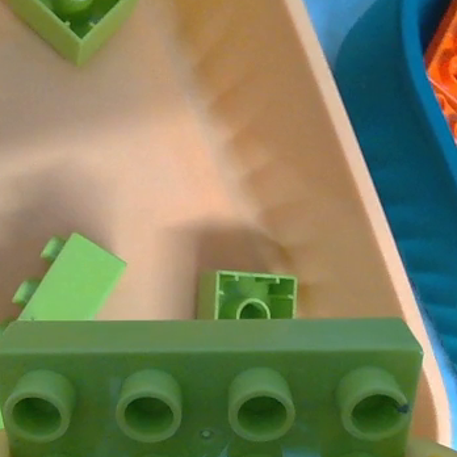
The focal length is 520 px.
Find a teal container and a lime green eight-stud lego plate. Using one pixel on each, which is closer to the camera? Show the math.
Teal container: pixel (410, 219), depth ≈ 19.8 cm
Lime green eight-stud lego plate: pixel (206, 416), depth ≈ 7.8 cm
Compare the depths: 7.8 < 19.8
Answer: lime green eight-stud lego plate
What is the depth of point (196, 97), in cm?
19.6
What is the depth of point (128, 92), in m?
0.191
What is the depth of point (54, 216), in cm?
18.4
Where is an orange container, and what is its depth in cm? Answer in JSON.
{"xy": [318, 219], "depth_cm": 17.3}
